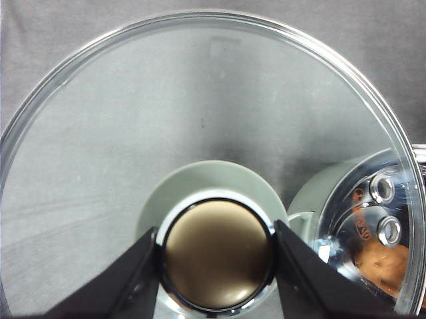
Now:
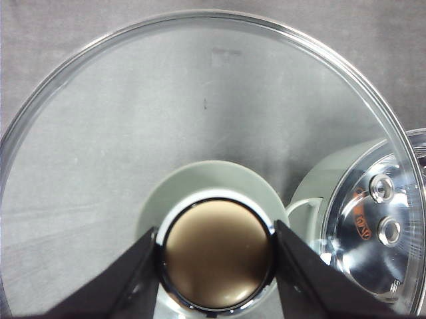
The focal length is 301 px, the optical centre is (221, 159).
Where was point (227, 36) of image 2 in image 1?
[223, 59]
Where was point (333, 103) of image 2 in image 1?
[325, 121]
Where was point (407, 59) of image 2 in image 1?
[394, 79]
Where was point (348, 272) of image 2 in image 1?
hidden
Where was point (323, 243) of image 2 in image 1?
hidden
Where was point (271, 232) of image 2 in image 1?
on the gripper
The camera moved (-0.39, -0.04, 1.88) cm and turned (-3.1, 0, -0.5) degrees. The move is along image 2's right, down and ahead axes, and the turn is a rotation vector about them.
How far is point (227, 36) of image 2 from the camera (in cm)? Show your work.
Match in image 1: (223, 59)
Lens distortion: small
Corrected for the turn = (223, 59) rotated by (3.1, 0, 0.5) degrees = (224, 41)
Disparity in y = 41 − 36 = 5 px, too small to triangulate
Depth by eye ≈ 45.4 cm
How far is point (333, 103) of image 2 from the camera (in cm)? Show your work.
Match in image 1: (325, 121)
Lens distortion: small
Corrected for the turn = (325, 121) rotated by (3.1, 0, 0.5) degrees = (326, 105)
Disparity in x = 326 − 333 = -7 px, too small to triangulate
Depth by eye ≈ 44.4 cm
